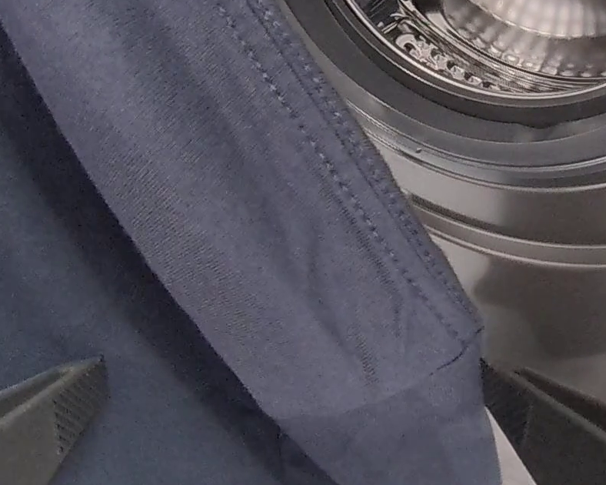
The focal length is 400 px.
What's the range from the camera to the spot at <434, 205>? Round it.
=> ~30 cm.
closer to camera: the spot at <529, 322> or the spot at <568, 40>?
=> The spot at <529, 322>.
I'd like to know the distance between the spot at <564, 51> and the spot at <434, 205>. Round it.
=> ~28 cm.
From where the camera stands, is the spot at <336, 66> or the spot at <541, 145> closer?
=> The spot at <541, 145>.
Quick check: how far is the spot at <541, 145> from the spot at <529, 322>? Round it.
=> ~16 cm.
So how far away from us is the spot at <564, 51> in this picture? Round it.
=> ~38 cm.
